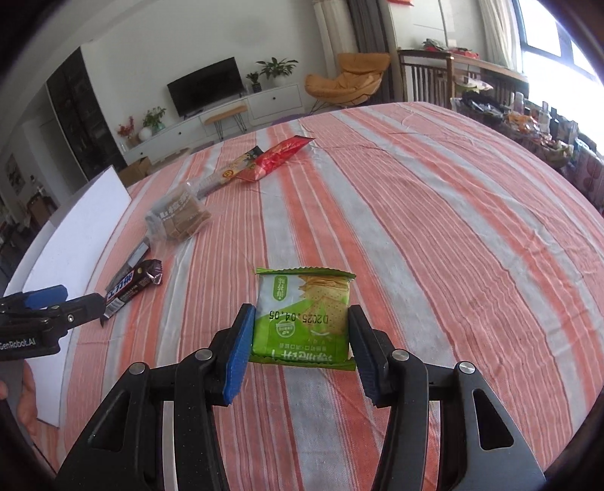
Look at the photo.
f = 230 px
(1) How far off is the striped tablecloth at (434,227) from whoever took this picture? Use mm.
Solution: Approximately 187 mm.
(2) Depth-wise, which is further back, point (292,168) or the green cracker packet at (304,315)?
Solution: Point (292,168) is farther.
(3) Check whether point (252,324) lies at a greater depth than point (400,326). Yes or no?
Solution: no
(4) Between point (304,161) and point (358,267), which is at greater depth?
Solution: My answer is point (304,161).
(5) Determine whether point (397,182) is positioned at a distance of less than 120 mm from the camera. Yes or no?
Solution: no
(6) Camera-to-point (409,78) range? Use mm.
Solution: 1592 mm from the camera.
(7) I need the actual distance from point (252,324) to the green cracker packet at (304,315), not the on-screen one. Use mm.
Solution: It comes to 25 mm.
